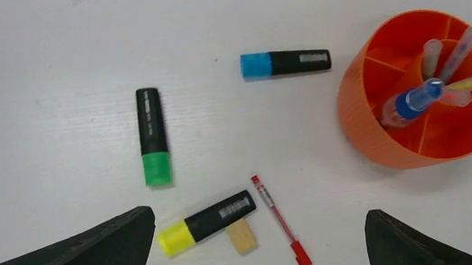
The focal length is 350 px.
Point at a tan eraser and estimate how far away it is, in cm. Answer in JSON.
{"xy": [242, 237], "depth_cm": 36.3}
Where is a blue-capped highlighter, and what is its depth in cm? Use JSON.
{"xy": [284, 64], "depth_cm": 39.1}
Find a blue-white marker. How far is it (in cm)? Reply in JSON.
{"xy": [416, 101], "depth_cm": 26.7}
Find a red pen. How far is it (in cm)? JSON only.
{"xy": [302, 256], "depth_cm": 37.3}
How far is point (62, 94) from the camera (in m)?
0.368
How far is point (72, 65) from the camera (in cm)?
37.3
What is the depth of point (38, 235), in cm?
34.6
